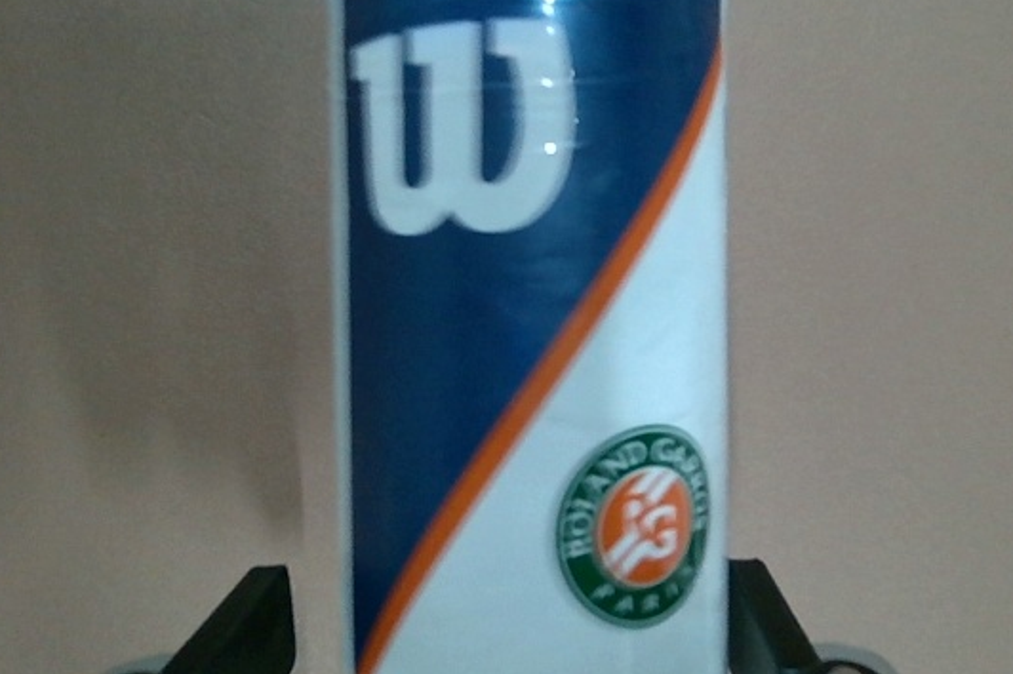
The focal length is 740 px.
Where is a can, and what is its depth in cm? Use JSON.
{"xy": [530, 214], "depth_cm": 10.1}
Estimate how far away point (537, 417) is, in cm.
10.4
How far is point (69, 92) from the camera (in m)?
0.174
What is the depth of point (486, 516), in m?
0.105
